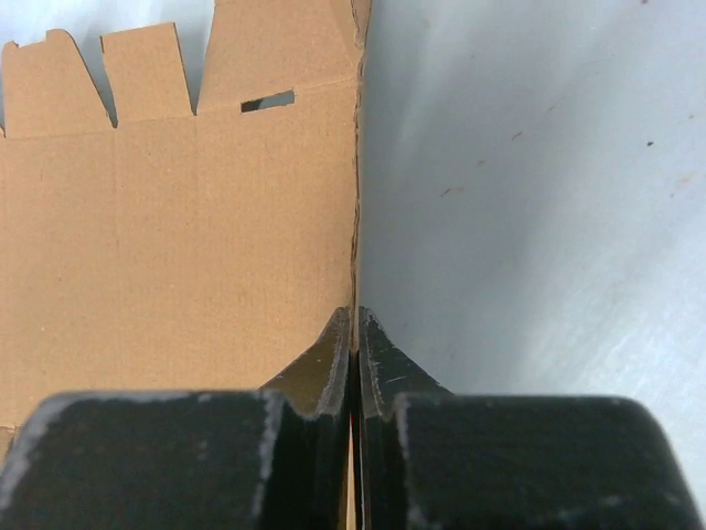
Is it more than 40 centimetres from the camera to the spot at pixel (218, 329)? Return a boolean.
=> False
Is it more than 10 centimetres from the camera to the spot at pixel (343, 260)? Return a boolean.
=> True
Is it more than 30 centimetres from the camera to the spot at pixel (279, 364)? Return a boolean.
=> False
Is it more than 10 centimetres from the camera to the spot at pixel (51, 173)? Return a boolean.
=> True
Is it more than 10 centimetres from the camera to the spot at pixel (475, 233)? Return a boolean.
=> True
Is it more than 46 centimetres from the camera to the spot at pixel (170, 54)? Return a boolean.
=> False
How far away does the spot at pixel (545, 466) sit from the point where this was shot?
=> ~3.3 centimetres
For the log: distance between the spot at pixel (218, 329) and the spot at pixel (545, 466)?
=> ~18.3 centimetres
